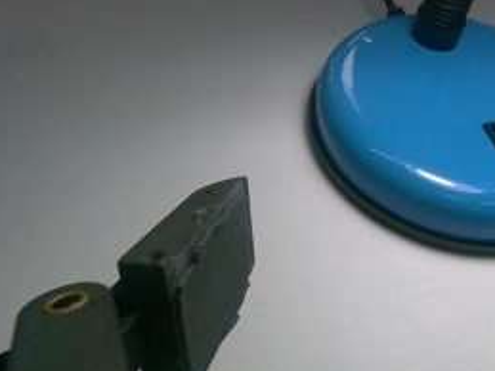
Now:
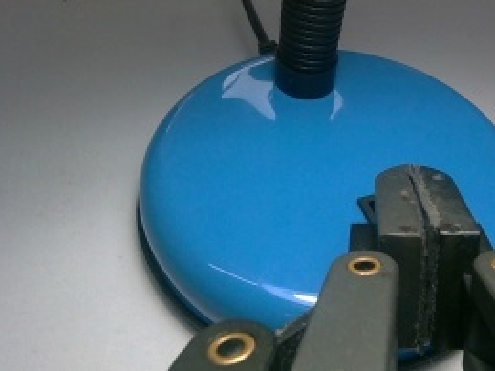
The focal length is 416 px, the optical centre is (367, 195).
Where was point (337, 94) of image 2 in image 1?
[460, 50]
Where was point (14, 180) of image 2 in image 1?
[216, 91]
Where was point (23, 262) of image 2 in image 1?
[233, 146]
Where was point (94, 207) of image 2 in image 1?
[274, 116]
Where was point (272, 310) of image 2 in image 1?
[425, 188]
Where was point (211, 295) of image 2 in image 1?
[380, 174]
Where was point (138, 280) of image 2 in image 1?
[312, 167]
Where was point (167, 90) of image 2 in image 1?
[314, 39]
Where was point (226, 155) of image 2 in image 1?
[383, 83]
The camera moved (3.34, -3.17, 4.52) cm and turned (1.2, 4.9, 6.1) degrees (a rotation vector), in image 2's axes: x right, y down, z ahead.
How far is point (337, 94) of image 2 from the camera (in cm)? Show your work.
Match in image 1: (460, 50)
Lens distortion: small
Without the rotation = (460, 50) rotated by (-1.2, -4.9, -6.1) degrees = (408, 55)
Shift in x = 408 - 337 = 71 px
Pixels from centre = 408 - 367 = 41 px
Depth = (focal length × move right - pixels from centre × move ahead) / shift = (416 × 3.34 - 41 × 4.52) / 71 = (1389.44 - 185.32) / 71 = 1204.12 / 71 = 17.0 cm
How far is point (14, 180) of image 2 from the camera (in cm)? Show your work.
Match in image 1: (216, 91)
Lens distortion: small
Without the rotation = (216, 91) rotated by (-1.2, -4.9, -6.1) degrees = (165, 116)
Shift in x = 165 - 14 = 151 px
Pixels from centre = 165 - 367 = -202 px
Depth = (focal length × move right - pixels from centre × move ahead) / shift = (416 × 3.34 - (-202) × 4.52) / 151 = (1389.44 - (-913.04)) / 151 = 2302.48 / 151 = 15.2 cm
